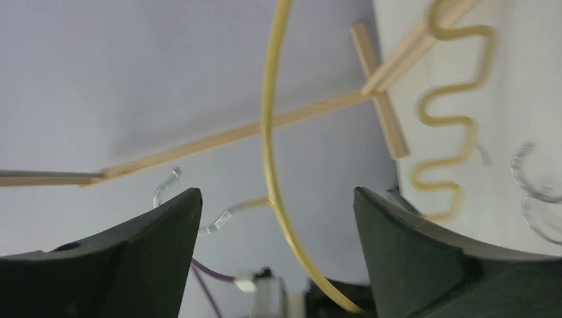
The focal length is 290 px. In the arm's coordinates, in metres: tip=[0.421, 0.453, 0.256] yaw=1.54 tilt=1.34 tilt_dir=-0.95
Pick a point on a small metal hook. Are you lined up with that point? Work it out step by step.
Small metal hook: at (537, 195)
Going straight down, the gripper lands: right of the picture
Offset right in the picture ≈ 0.082 m (as if seen from straight overhead; perspective puts the point's pixel left of the landing spot)
Offset up in the picture ≈ -0.133 m
Picture right, in the arm's axes = (cos(yaw), sin(yaw)) = (cos(1.54), sin(1.54)) = (0.031, 1.000)
Picture up, in the arm's axes = (-sin(yaw), cos(yaw)) = (-1.000, 0.031)
Move = offset right × picture right + offset up × picture up = 0.082 × (0.031, 1.000) + (-0.133) × (-1.000, 0.031) = (0.136, 0.078) m
New position = tip + move = (0.421, 0.453) + (0.136, 0.078) = (0.557, 0.531) m
Distance to move = √(0.136² + 0.078²) = 0.157 m
Lined up (within 0.02 m)? 0.157 ≥ 0.02, so no
